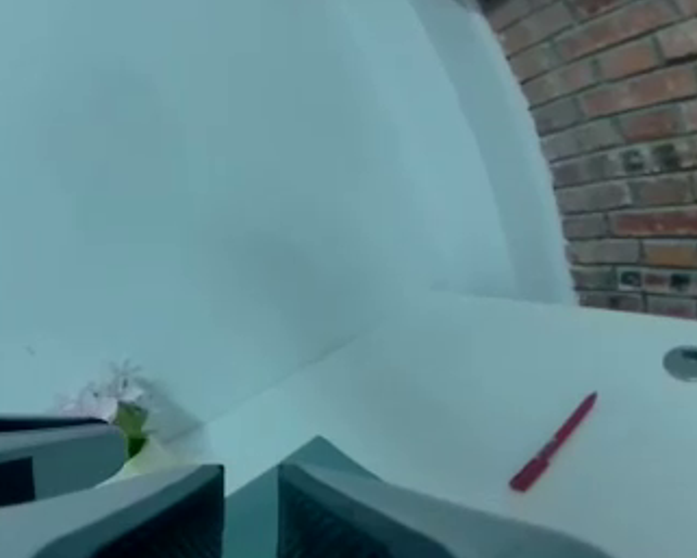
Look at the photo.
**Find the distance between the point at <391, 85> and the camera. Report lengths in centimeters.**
71.2 centimeters or so.

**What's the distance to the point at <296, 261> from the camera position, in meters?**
Roughly 0.621 meters from the viewpoint.

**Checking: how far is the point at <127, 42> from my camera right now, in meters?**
0.446 meters, roughly.

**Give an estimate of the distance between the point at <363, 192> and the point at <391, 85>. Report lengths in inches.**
Just about 10.4 inches.

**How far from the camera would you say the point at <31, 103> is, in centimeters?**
Roughly 35.9 centimeters from the viewpoint.

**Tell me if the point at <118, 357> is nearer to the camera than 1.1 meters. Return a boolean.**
True

